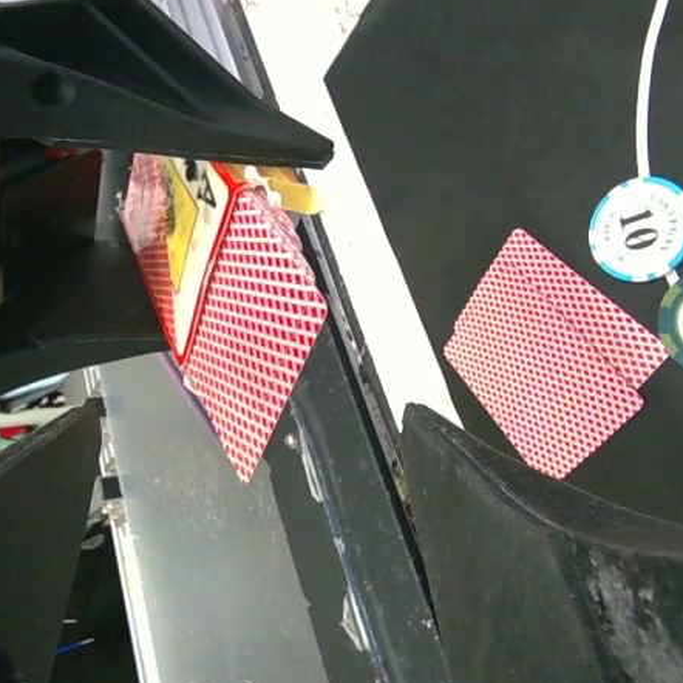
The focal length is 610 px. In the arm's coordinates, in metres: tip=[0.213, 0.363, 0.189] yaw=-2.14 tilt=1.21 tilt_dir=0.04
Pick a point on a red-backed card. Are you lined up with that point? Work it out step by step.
Red-backed card: pixel (553, 394)
Where the gripper would land if lowered straight down: (264, 416)
Gap right in the picture: about -0.032 m (measured in the arm's xy plane; from this camera angle, the point appears right of the landing spot)
Gap up in the picture: about -0.008 m (measured in the arm's xy plane; from this camera angle, the point appears above the landing spot)
Picture right, in the arm's axes = (cos(yaw), sin(yaw)) = (cos(-2.14), sin(-2.14)) = (-0.539, -0.842)
Picture up, in the arm's axes = (-sin(yaw), cos(yaw)) = (0.842, -0.539)
Move = gap right * picture right + gap up * picture up = -0.032 * (-0.539, -0.842) + (-0.008) * (0.842, -0.539) = (0.011, 0.031) m
Goal = tip + move = (0.213, 0.363) + (0.011, 0.031) = (0.224, 0.394) m
Length of the move = sqrt(0.011^2 + 0.031^2) = 0.033 m
Lined up (within 0.02 m)? 0.033 >= 0.02, so no
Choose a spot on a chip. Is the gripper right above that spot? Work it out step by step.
Chip: pixel (643, 224)
Where the gripper would land if lowered straight down: (264, 416)
Gap right in the picture: about 0.011 m
Gap up in the picture: about 0.061 m
Picture right, in the arm's axes = (cos(yaw), sin(yaw)) = (cos(-2.14), sin(-2.14)) = (-0.539, -0.842)
Picture up, in the arm's axes = (-sin(yaw), cos(yaw)) = (0.842, -0.539)
Move = gap right * picture right + gap up * picture up = 0.011 * (-0.539, -0.842) + 0.061 * (0.842, -0.539) = (0.045, -0.042) m
Goal = tip + move = (0.213, 0.363) + (0.045, -0.042) = (0.258, 0.321) m
Length of the move = sqrt(0.045^2 + (-0.042)^2) = 0.062 m
Lined up (within 0.02 m)? 0.062 >= 0.02, so no
